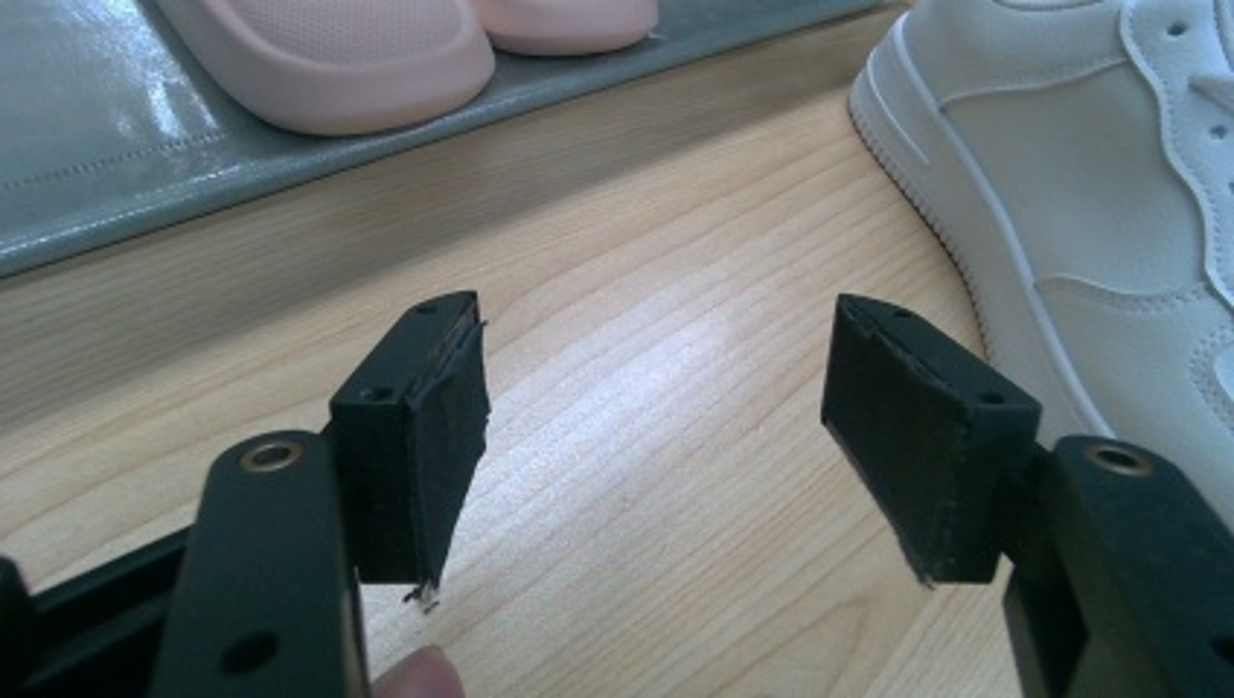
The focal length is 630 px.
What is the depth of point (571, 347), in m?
0.19
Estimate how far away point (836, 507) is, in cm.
18.3
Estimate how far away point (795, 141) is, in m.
0.27
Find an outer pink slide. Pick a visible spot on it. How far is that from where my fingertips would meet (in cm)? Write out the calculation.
Where the fingertips would meet: pixel (673, 360), depth ~ 11.2 cm
Outer pink slide: pixel (336, 65), depth ~ 18.3 cm
Forward = object depth - fingertip depth = 18.3 - 11.2 = 7.1 cm
Right of the fingertips ~ -9.2 cm
Down from the fingertips ~ -8.5 cm
Total distance = sqrt(forward**2 + right**2 + down**2) = sqrt(7.1**2 + (-9.2)**2 + (-8.5)**2) = 14.4 cm
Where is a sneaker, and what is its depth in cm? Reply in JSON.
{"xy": [1043, 109], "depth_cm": 20.3}
